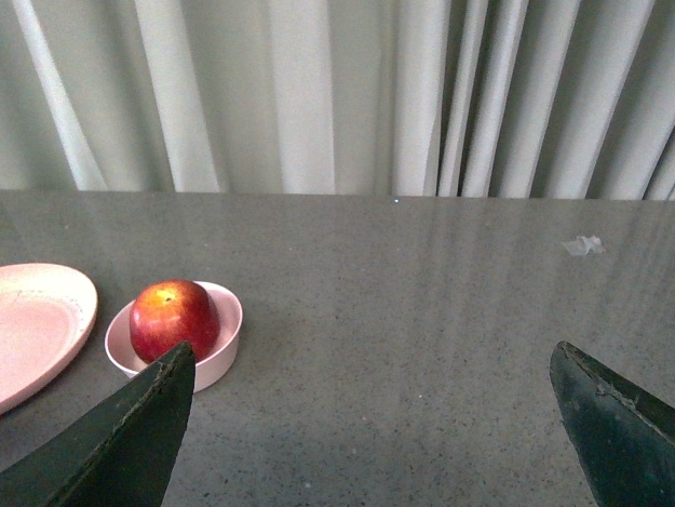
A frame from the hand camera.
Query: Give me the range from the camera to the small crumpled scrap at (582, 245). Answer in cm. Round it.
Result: 57 centimetres.
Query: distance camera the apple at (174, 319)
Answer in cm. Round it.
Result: 35 centimetres.
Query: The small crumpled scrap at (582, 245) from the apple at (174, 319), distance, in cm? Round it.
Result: 52 centimetres.
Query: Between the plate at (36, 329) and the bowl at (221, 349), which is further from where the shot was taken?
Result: The plate.
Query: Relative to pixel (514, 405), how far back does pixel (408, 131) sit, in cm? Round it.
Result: 29 centimetres.
